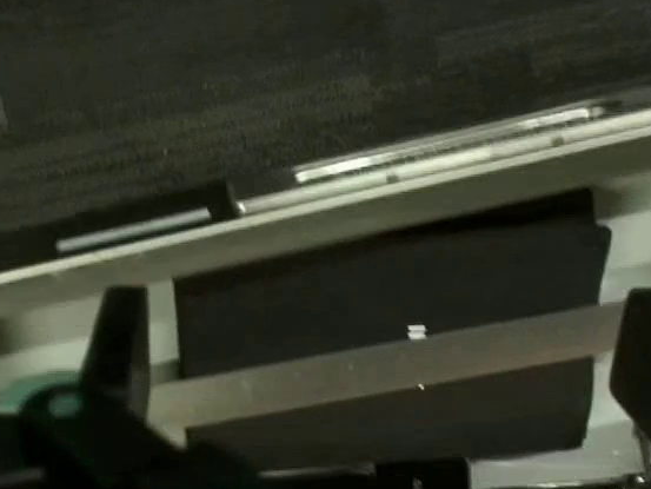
lens-to-spot at <17, 343> distance: 424 millimetres
shallower of the spot at <157, 87> and the metal strip at pixel <392, 368>: The metal strip at pixel <392, 368>
the spot at <313, 273> depth value: 410 millimetres
the metal strip at pixel <392, 368> distance from the spot at <157, 87>: 998 millimetres
